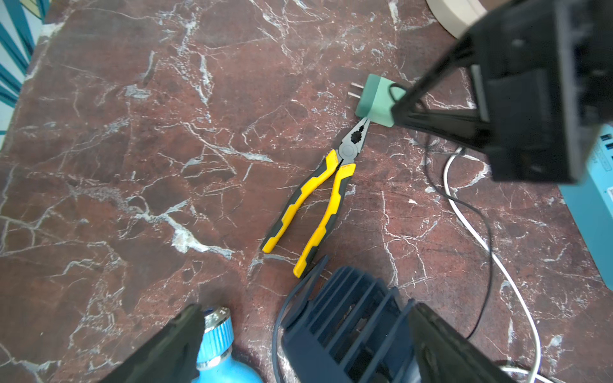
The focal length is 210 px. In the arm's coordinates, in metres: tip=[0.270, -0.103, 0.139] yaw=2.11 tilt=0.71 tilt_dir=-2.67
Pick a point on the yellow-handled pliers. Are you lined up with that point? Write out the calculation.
Yellow-handled pliers: at (337, 162)
Where the gripper would land if lowered vertically: (299, 276)
Gap right in the image: about 0.040 m
Gap up in the image: about 0.108 m
Image right, in the arm's axes = (cos(yaw), sin(yaw)) = (cos(2.11), sin(2.11)) = (-0.513, 0.858)
Image up, in the arm's axes = (-sin(yaw), cos(yaw)) = (-0.858, -0.513)
Move = gap right * image right + gap up * image up = 0.040 * (-0.513, 0.858) + 0.108 * (-0.858, -0.513) = (-0.113, -0.021) m
New position = tip + move = (0.270, -0.103) + (-0.113, -0.021) = (0.157, -0.124) m
Distance to move = sqrt((-0.113)^2 + (-0.021)^2) = 0.115 m
Lined up (within 0.02 m)? 0.115 >= 0.02, so no
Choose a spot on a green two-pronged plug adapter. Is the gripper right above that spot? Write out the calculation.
Green two-pronged plug adapter: at (375, 104)
Where the gripper would land if lowered vertically: (299, 276)
Gap right in the image: about 0.082 m
Gap up in the image: about 0.166 m
Image right, in the arm's axes = (cos(yaw), sin(yaw)) = (cos(2.11), sin(2.11)) = (-0.513, 0.858)
Image up, in the arm's axes = (-sin(yaw), cos(yaw)) = (-0.858, -0.513)
Move = gap right * image right + gap up * image up = 0.082 * (-0.513, 0.858) + 0.166 * (-0.858, -0.513) = (-0.184, -0.015) m
New position = tip + move = (0.270, -0.103) + (-0.184, -0.015) = (0.086, -0.118) m
Distance to move = sqrt((-0.184)^2 + (-0.015)^2) = 0.185 m
Lined up (within 0.02 m)? 0.185 >= 0.02, so no
